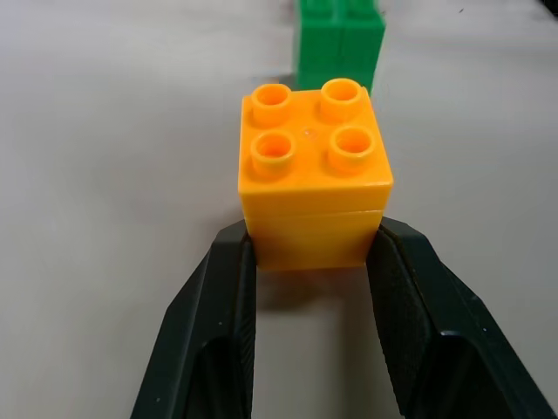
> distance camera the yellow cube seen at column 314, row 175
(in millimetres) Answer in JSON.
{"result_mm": 76}
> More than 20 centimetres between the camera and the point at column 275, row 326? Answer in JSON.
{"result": false}
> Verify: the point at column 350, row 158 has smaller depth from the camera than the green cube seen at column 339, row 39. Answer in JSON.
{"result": true}
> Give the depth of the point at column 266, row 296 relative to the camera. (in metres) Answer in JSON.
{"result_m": 0.092}
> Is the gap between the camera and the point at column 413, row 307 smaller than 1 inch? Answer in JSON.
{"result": false}
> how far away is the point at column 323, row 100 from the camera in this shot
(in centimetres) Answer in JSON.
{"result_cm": 8.4}
